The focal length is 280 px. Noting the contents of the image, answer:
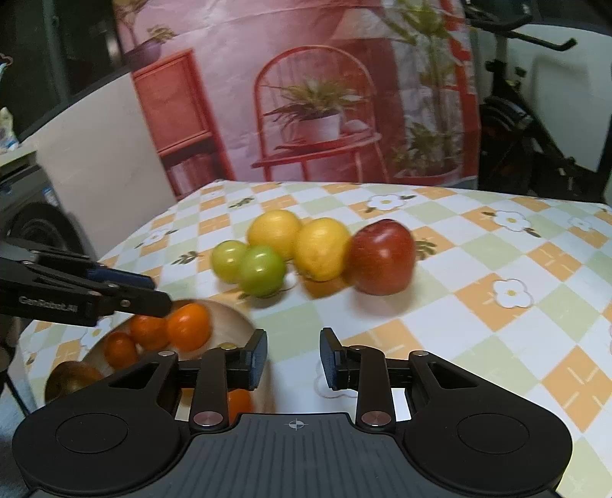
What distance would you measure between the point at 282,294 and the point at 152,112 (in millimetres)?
776

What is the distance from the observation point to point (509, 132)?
819 millimetres

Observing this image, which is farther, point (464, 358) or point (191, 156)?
point (191, 156)

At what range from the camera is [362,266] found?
0.699 ft

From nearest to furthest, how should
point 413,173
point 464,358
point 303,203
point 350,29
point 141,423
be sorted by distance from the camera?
point 141,423 < point 464,358 < point 303,203 < point 350,29 < point 413,173

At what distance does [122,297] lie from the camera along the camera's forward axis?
158 mm

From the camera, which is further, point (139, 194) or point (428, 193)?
point (139, 194)

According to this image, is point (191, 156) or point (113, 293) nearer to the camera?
point (113, 293)

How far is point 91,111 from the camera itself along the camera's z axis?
84.7cm

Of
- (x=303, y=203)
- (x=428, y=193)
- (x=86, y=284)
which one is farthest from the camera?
(x=303, y=203)

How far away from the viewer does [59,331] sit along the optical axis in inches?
11.97

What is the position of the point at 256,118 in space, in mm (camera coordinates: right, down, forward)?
(-112, -462, 793)

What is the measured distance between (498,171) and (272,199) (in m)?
1.123

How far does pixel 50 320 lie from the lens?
10.7 cm

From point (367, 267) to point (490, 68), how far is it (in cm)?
126.4

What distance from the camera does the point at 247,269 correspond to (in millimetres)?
256

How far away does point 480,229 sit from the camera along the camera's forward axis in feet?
0.914

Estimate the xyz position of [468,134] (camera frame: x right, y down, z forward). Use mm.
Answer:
(731, -555, 928)

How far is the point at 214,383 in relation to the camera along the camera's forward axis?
0.245 ft

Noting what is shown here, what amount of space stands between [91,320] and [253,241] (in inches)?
7.55

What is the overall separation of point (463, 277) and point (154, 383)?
251mm

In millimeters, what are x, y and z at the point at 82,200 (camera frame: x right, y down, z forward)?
(-969, -310, 1029)

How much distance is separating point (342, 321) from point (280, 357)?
58 mm
